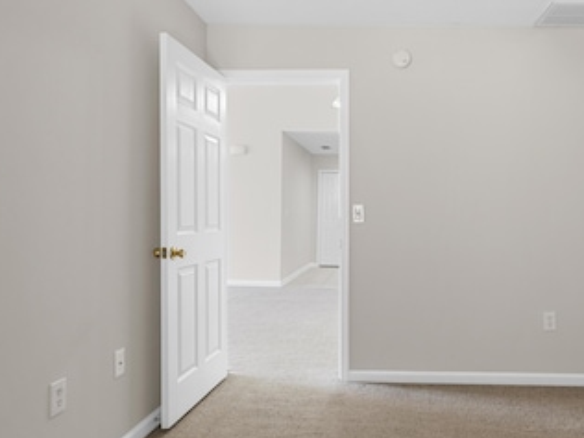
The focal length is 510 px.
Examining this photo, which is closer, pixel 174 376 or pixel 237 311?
pixel 174 376

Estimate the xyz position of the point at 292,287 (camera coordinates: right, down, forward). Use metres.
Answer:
(0.08, 1.05, 8.02)

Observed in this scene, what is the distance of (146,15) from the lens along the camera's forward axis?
9.21 feet

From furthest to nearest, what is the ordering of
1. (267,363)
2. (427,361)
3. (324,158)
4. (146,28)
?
(324,158) → (267,363) → (427,361) → (146,28)

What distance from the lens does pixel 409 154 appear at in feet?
11.1

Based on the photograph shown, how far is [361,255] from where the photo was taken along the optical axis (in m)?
3.45

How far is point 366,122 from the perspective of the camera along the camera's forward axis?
11.3 ft

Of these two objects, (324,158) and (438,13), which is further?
(324,158)

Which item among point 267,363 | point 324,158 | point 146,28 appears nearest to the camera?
point 146,28

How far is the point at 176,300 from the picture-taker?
9.33 ft

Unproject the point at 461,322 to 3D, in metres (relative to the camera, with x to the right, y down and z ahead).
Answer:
(1.15, 0.70, 3.32)

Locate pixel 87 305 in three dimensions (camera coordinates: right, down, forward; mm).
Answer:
(-813, 358, 2319)

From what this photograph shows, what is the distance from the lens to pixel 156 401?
116 inches

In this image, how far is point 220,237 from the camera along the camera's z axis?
11.5ft

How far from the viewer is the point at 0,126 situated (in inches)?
72.5

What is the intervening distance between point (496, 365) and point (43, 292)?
8.74ft

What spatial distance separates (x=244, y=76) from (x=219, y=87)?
0.26 meters

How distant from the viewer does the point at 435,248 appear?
3.36m

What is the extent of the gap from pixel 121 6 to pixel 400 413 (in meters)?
2.54

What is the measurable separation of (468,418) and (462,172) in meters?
1.55

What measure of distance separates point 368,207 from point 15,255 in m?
2.11

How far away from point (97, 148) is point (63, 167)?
0.83 feet

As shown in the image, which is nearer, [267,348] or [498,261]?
[498,261]
